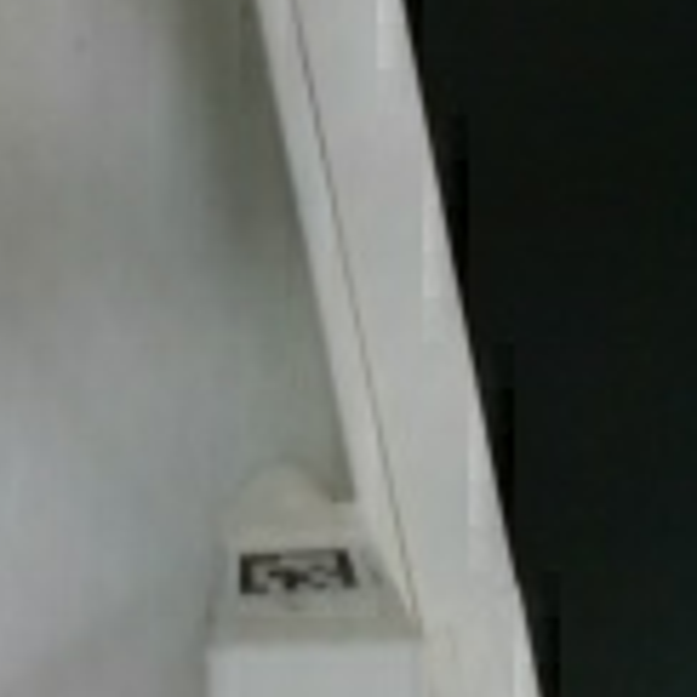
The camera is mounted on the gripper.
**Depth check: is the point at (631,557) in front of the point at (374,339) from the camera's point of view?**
No

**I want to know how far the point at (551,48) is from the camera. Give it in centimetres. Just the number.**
21.3

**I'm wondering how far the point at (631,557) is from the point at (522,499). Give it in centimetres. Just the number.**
2.7

